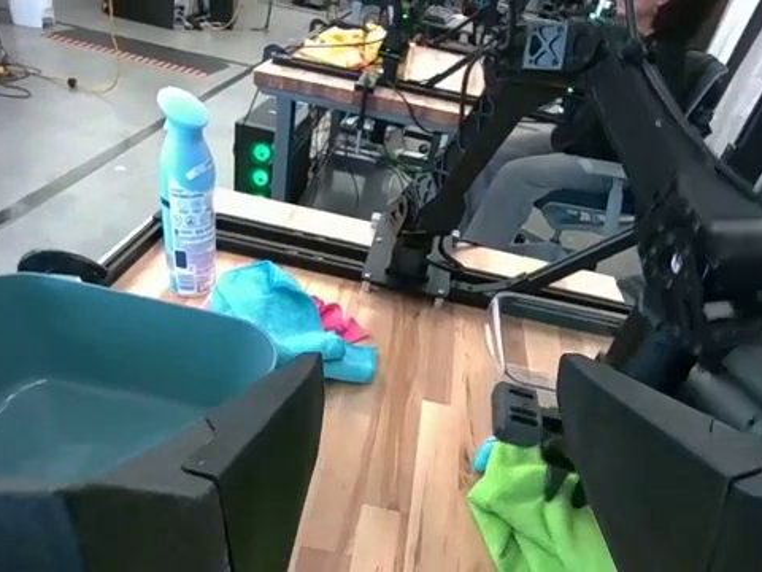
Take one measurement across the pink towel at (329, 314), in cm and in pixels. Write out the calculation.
Actual size ≈ 7.6 cm
Opposite edges: (313, 300), (358, 341)
Size in pixels = sqrt((358 - 313)^2 + (341 - 300)^2) = 61 px
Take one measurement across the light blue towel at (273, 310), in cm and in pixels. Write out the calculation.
Actual size ≈ 20.5 cm
Opposite edges: (227, 271), (356, 382)
Size in pixels = sqrt((356 - 227)^2 + (382 - 271)^2) = 170 px
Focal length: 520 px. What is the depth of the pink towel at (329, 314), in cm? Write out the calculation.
Distance from the camera = focal length * actual size / size in pixels = 520 * 7.6 / 61 = 64.8 cm
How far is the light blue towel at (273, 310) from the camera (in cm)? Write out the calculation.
Distance from the camera = focal length * actual size / size in pixels = 520 * 20.5 / 170 = 62.7 cm
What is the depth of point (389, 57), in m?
1.689
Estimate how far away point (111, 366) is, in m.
0.499
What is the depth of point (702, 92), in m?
1.943
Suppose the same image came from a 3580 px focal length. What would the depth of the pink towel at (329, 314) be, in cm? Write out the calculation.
Distance from the camera = focal length * actual size / size in pixels = 3580 * 7.6 / 61 = 446.0 cm
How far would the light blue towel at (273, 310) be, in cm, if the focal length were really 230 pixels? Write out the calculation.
Distance from the camera = focal length * actual size / size in pixels = 230 * 20.5 / 170 = 27.7 cm
